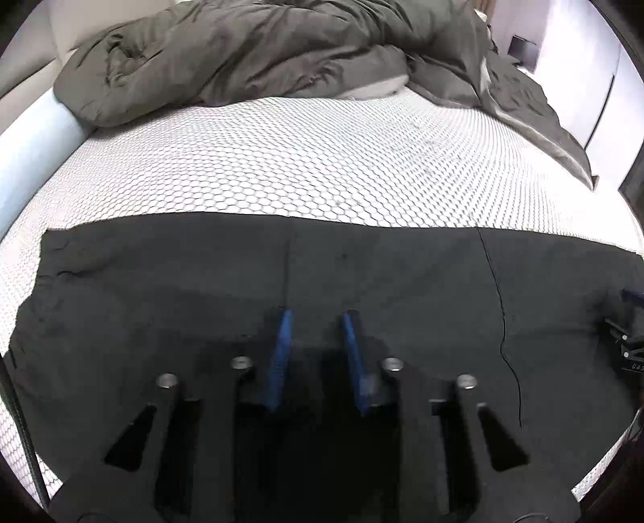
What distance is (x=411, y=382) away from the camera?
0.070 m

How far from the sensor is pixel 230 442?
0.048m

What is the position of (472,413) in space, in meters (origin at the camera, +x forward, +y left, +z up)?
(0.053, -0.049, -0.048)

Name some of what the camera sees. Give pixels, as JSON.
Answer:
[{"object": "pale blue bolster", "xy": [36, 137]}, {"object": "rumpled grey duvet", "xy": [262, 52]}, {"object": "white honeycomb-patterned mattress", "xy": [302, 161]}, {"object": "black pants", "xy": [362, 282]}]

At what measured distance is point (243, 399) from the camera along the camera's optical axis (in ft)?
0.217

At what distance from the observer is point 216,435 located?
49 millimetres

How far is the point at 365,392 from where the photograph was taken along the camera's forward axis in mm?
69

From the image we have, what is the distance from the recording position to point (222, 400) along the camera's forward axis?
0.201 ft

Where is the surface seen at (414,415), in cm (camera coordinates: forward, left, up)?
(5.5, -2.8, -4.4)

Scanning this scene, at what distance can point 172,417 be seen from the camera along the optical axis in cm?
5.2

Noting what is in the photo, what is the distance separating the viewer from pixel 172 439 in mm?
46
